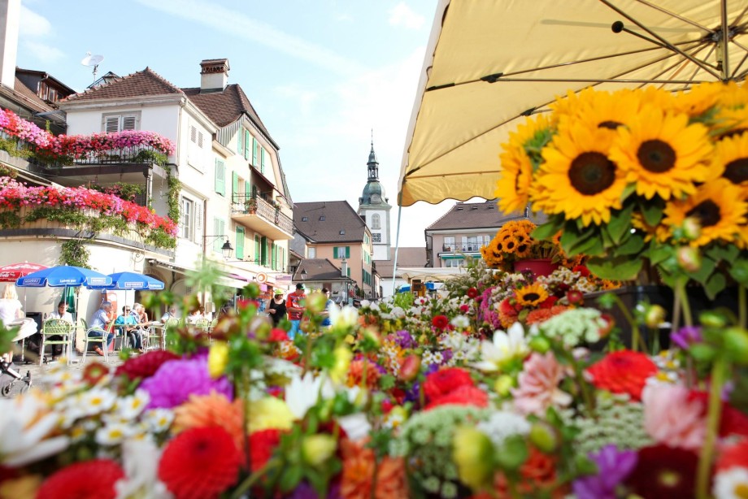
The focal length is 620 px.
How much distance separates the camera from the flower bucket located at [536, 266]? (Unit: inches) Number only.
130.0

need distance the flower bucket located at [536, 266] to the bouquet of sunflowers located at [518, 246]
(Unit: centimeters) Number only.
16.9

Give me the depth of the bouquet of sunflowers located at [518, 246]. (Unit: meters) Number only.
3.416

